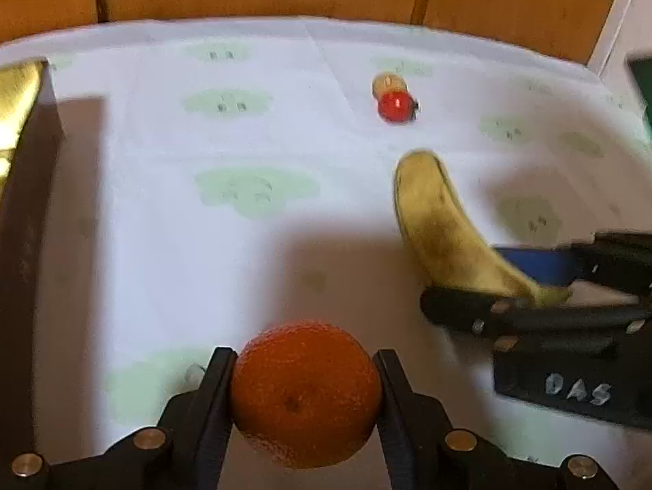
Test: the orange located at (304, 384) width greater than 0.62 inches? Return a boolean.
true
